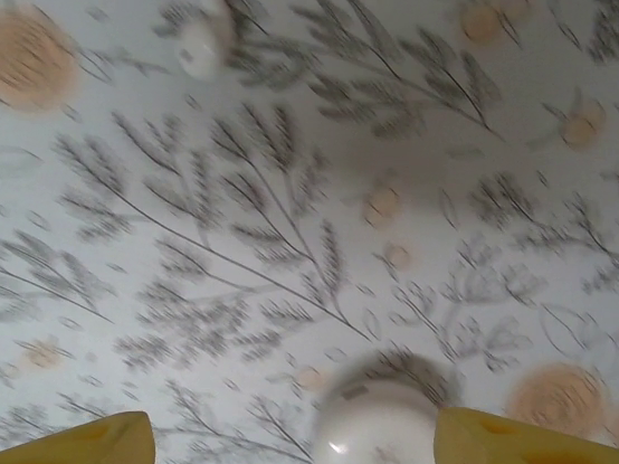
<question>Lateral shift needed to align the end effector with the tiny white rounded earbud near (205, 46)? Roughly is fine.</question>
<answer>1 in left</answer>
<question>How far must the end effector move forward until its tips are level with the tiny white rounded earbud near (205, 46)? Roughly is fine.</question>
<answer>about 3 in</answer>
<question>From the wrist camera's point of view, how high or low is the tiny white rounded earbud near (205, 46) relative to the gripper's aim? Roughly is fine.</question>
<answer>3 in up</answer>
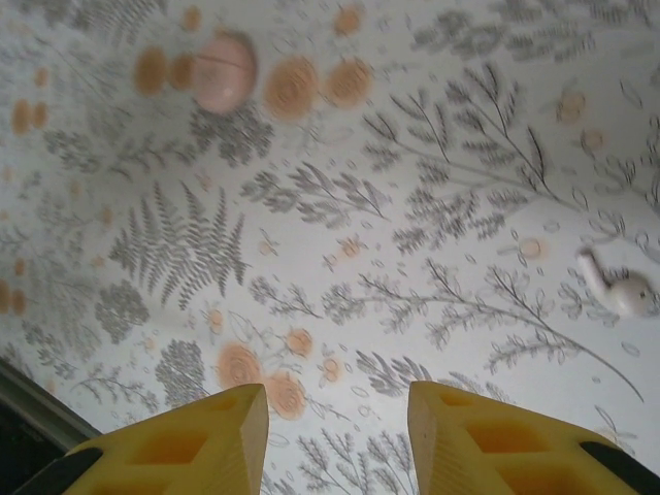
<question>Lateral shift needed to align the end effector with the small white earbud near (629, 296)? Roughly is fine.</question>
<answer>5 in right</answer>
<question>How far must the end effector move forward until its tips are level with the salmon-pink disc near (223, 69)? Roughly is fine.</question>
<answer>about 8 in</answer>
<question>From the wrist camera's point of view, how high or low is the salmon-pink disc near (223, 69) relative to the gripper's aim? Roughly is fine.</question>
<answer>3 in up</answer>
